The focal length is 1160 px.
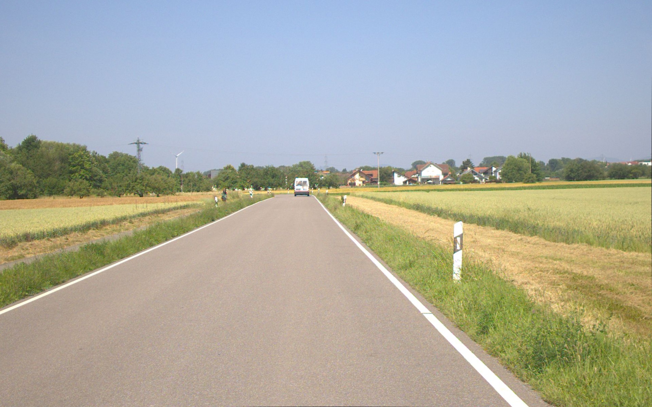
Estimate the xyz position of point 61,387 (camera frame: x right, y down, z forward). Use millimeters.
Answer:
(-2041, 1455, 9068)

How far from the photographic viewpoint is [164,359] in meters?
10.4

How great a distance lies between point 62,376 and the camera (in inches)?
380

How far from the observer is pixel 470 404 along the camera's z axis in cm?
819

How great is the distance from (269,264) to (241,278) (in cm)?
347

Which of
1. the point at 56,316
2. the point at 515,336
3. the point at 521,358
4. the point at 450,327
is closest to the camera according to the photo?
the point at 521,358

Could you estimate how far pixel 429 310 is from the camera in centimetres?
1438

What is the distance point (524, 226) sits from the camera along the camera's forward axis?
45200 millimetres

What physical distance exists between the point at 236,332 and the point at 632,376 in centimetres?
513

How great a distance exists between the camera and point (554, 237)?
1593 inches

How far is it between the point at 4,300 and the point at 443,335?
6984mm

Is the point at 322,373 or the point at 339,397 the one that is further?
the point at 322,373

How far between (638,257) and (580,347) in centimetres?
2226

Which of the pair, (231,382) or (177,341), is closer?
(231,382)

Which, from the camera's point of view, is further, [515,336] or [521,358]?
[515,336]

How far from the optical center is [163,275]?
68.5ft

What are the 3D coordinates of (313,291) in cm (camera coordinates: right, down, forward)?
(-14, 134, 1692)

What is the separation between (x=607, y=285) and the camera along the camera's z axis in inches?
884

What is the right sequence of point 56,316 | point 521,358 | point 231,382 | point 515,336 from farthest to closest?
point 56,316
point 515,336
point 521,358
point 231,382

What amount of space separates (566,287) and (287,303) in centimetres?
844

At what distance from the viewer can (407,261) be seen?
21.7m

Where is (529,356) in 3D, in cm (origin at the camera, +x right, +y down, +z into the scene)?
(163, 124, 923)

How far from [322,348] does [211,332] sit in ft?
5.77
